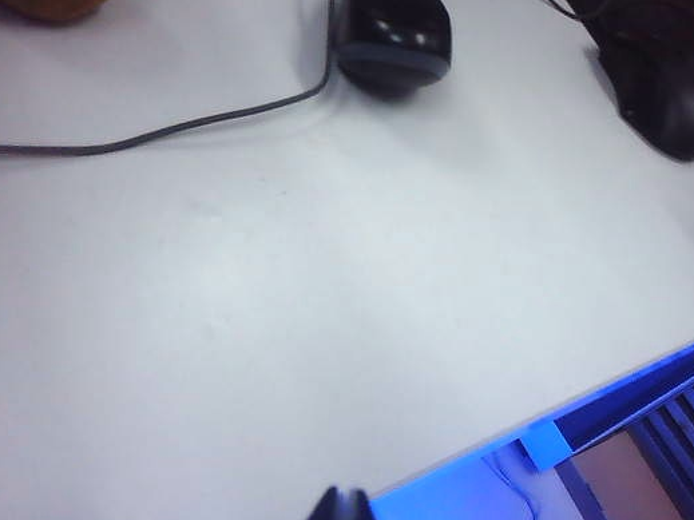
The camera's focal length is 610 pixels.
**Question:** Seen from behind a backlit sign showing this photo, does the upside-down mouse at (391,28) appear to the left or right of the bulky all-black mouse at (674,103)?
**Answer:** right

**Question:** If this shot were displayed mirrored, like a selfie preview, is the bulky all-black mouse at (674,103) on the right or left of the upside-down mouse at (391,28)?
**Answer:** left

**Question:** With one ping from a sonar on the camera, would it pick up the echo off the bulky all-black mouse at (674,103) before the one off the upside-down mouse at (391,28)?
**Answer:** no

